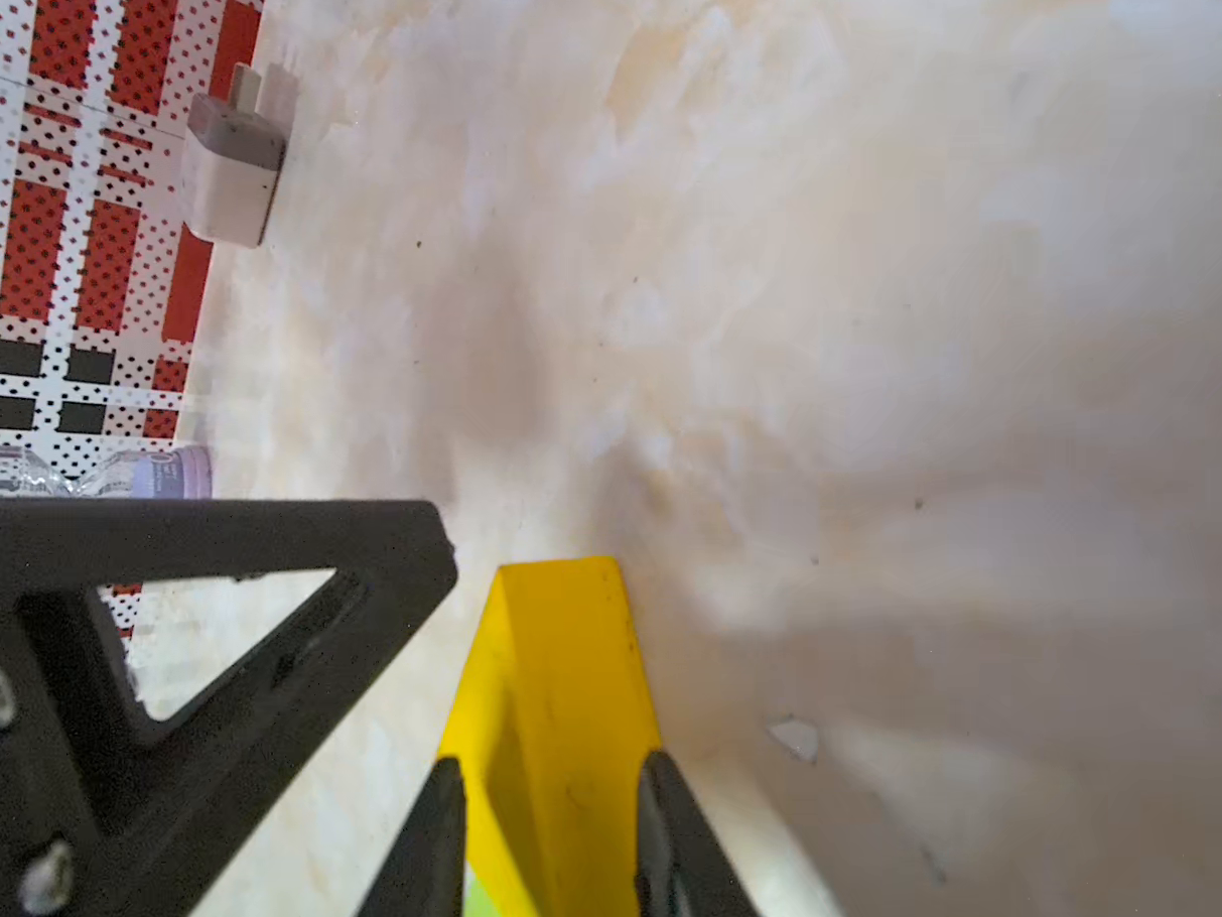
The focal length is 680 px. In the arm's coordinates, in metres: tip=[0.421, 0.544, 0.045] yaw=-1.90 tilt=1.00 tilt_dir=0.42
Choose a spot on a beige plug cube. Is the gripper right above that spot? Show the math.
Beige plug cube: at (237, 160)
Spot straight below the gripper: (535, 807)
Offset right in the image ≈ -0.169 m
Offset up in the image ≈ 0.170 m
Image right, in the arm's axes = (cos(yaw), sin(yaw)) = (cos(-1.90), sin(-1.90)) = (-0.323, -0.946)
Image up, in the arm's axes = (-sin(yaw), cos(yaw)) = (0.946, -0.323)
Move = offset right × image right + offset up × image up = -0.169 × (-0.323, -0.946) + 0.170 × (0.946, -0.323) = (0.215, 0.105) m
Goal = tip + move = (0.421, 0.544) + (0.215, 0.105) = (0.636, 0.649) m
Length of the move = √(0.215² + 0.105²) = 0.239 m
Lined up (within 0.02 m)? 0.239 ≥ 0.02, so no
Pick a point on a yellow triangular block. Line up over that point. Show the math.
Yellow triangular block: at (556, 662)
Spot straight below the gripper: (535, 807)
Offset right in the image ≈ -0.003 m
Offset up in the image ≈ 0.018 m
Image right, in the arm's axes = (cos(yaw), sin(yaw)) = (cos(-1.90), sin(-1.90)) = (-0.323, -0.946)
Image up, in the arm's axes = (-sin(yaw), cos(yaw)) = (0.946, -0.323)
Move = offset right × image right + offset up × image up = -0.003 × (-0.323, -0.946) + 0.018 × (0.946, -0.323) = (0.018, -0.003) m
Goal = tip + move = (0.421, 0.544) + (0.018, -0.003) = (0.439, 0.541) m
Length of the move = √(0.018² + (-0.003)²) = 0.018 m
Lined up before moving (within 0.02 m)? 0.018 < 0.02, so yes
